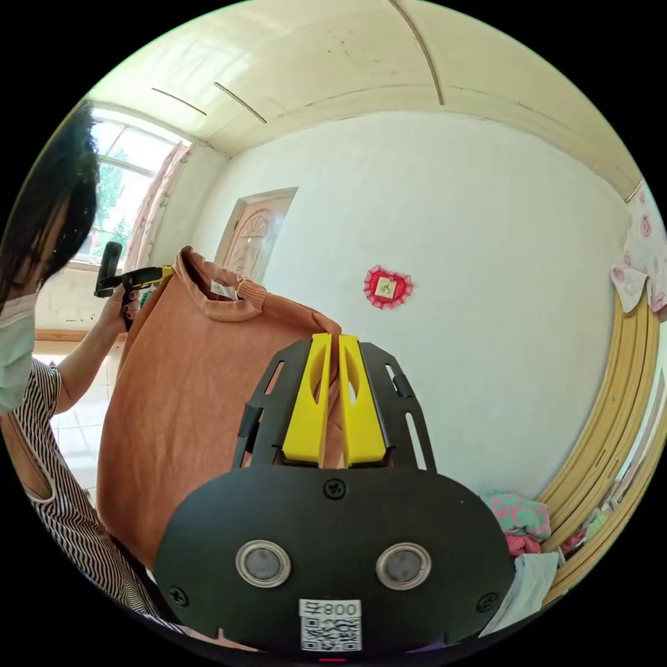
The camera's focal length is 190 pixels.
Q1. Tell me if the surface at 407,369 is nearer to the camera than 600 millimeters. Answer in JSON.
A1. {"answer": false}

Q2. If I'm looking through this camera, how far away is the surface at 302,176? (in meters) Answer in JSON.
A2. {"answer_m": 1.78}

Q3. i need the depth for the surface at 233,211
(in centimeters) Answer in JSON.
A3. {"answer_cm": 233}

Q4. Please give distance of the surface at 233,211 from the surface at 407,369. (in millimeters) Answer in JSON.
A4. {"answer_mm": 3117}

